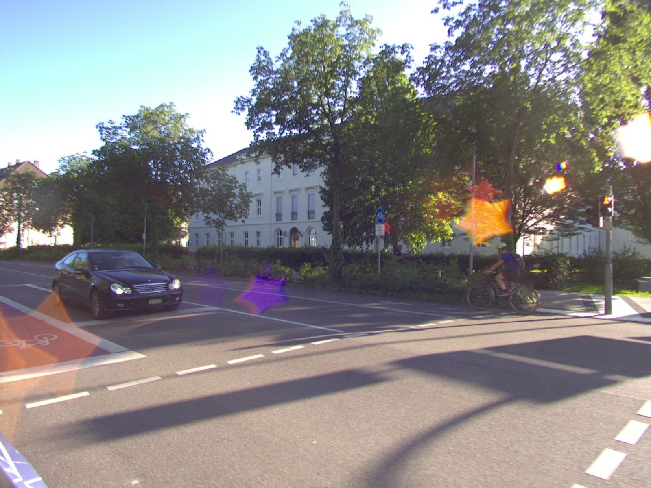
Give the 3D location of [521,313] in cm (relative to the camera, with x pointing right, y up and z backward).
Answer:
(483, -166, -1005)

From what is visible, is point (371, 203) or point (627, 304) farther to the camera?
point (371, 203)

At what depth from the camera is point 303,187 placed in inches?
1840

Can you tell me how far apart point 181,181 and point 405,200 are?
15.0m

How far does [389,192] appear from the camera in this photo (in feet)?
72.6

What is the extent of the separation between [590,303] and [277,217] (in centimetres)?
4084

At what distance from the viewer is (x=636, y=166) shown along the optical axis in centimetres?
2164

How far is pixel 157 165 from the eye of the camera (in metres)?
28.7

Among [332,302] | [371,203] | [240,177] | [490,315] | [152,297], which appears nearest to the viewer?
[152,297]

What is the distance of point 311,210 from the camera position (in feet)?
152

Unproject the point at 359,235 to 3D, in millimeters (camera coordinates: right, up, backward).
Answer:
(2198, 557, -26620)

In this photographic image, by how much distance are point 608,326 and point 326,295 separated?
8.11m

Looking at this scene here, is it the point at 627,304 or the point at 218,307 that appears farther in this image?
the point at 627,304

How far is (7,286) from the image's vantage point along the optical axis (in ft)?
49.7

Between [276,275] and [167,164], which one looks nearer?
[276,275]

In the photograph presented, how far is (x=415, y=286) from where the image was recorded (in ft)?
45.4

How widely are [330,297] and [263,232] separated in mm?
39693

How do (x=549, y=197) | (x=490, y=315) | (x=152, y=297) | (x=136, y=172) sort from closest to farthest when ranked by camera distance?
(x=152, y=297), (x=490, y=315), (x=549, y=197), (x=136, y=172)

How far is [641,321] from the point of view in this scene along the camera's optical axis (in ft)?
30.8

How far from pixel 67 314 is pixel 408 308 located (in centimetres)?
807

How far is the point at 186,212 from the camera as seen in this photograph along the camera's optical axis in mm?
27993

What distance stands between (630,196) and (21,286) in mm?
28897

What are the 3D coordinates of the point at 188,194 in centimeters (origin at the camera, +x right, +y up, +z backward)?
(-906, 323, -2687)
